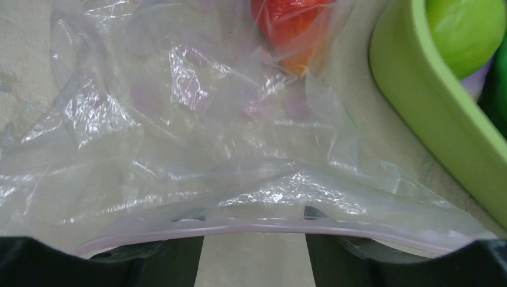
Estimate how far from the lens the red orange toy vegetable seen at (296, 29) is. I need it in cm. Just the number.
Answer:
19.9
